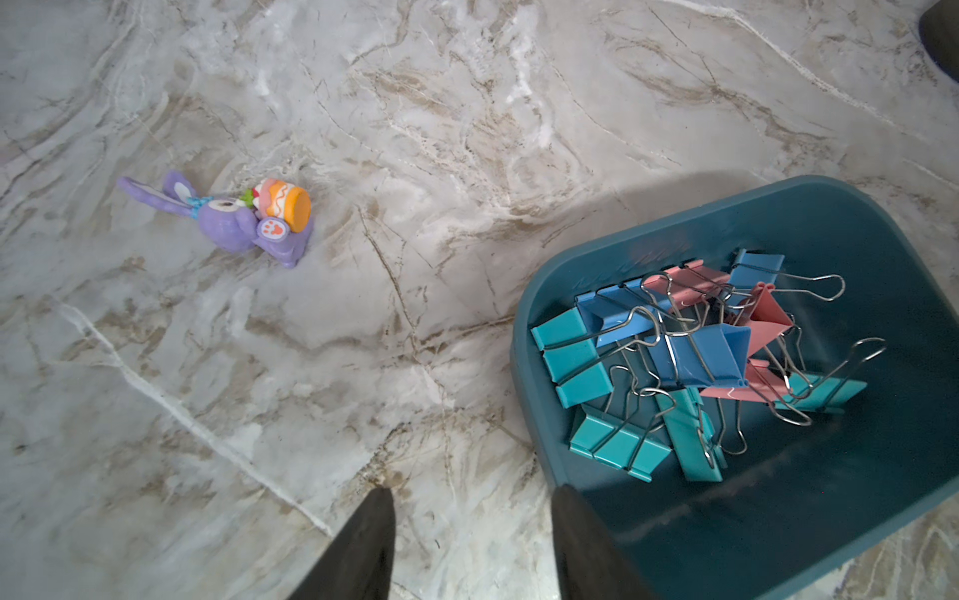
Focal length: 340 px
1. How far off are the gripper fingertips from the small purple-and-orange toy @ column 244, row 218? Reply in plain English.
18.3 centimeters in a straight line.
